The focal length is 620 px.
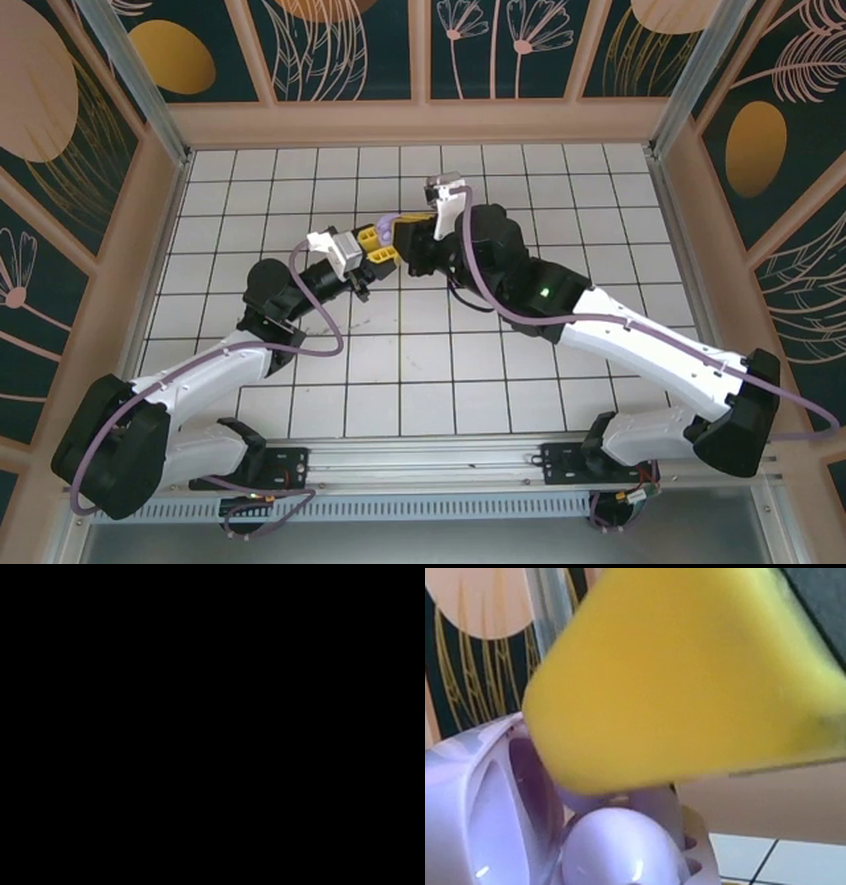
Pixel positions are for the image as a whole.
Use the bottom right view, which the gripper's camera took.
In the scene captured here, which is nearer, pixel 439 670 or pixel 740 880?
pixel 740 880

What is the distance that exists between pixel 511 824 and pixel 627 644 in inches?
1.02

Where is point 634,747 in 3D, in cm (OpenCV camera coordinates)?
(0.0, 0.2, 7.2)

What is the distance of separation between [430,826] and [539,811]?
0.018 meters

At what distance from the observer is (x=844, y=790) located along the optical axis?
0.758 metres

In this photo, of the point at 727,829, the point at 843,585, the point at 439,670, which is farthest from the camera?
the point at 727,829

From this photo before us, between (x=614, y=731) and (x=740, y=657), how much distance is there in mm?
19

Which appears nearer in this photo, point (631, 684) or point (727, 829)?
point (631, 684)

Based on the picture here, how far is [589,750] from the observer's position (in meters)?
0.075

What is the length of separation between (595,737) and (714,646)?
0.019 m

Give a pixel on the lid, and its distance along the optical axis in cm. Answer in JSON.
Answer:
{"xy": [452, 835], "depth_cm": 6.7}

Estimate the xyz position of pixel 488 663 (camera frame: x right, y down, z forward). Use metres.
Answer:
(-0.190, -0.081, 0.790)

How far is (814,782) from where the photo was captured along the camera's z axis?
2.541 ft

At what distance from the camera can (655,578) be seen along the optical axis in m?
0.066

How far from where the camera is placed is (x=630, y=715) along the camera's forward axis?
0.236 ft

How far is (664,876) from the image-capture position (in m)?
0.066

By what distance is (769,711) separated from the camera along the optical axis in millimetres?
62

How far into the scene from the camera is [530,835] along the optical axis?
0.078 meters
